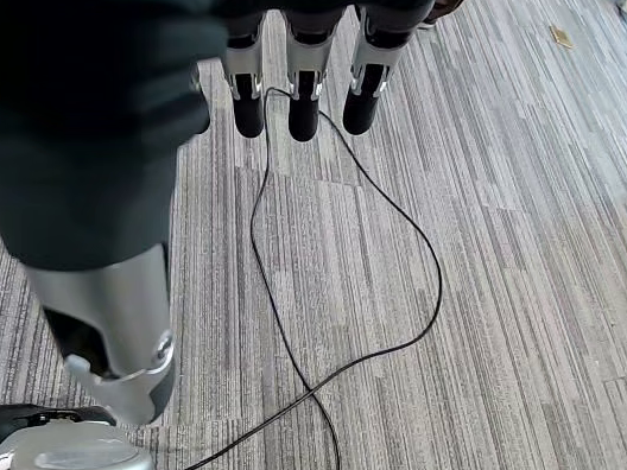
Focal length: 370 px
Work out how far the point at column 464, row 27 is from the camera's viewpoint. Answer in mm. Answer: 1500 millimeters
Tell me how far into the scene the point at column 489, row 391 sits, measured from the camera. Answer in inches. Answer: 31.4 inches
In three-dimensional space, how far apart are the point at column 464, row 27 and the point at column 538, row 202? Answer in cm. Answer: 75.6 centimeters
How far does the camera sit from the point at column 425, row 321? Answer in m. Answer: 0.804 meters
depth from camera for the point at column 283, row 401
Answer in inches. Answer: 23.5 inches
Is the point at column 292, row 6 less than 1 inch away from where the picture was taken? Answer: no
